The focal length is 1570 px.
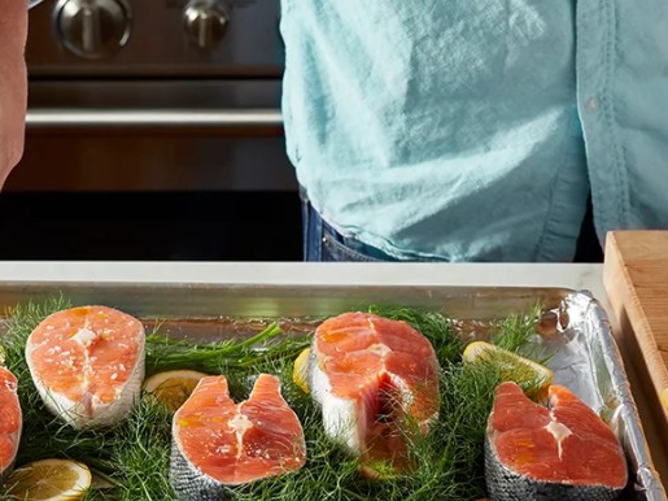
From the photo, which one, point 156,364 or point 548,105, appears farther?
point 548,105

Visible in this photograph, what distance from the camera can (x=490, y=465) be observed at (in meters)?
1.05

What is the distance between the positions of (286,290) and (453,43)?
0.29 meters

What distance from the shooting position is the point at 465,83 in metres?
1.44

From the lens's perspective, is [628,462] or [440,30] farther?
[440,30]

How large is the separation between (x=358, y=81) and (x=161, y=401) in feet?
1.47

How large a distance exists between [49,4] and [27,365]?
0.97 m

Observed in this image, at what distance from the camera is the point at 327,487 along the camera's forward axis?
104cm

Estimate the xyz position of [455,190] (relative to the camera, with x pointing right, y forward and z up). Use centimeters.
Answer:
(11, 146, 6)

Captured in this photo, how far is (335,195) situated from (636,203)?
0.28 m

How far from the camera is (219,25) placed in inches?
81.2

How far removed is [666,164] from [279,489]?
0.61 meters

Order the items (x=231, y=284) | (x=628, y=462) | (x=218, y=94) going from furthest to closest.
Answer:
(x=218, y=94)
(x=231, y=284)
(x=628, y=462)

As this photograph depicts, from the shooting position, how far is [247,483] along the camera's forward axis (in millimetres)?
1009

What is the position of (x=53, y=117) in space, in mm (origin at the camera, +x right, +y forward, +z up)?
(-368, 2051, 175)

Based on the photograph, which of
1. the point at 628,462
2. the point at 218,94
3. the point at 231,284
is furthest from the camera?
the point at 218,94

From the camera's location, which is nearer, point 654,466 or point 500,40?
point 654,466

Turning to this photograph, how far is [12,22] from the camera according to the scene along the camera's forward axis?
1073 millimetres

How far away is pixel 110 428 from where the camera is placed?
1.11 meters

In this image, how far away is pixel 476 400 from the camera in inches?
44.5

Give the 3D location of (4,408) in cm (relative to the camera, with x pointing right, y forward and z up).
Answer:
(-23, 108, -11)

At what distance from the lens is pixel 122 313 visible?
48.0 inches

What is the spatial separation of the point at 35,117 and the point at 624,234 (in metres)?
0.95
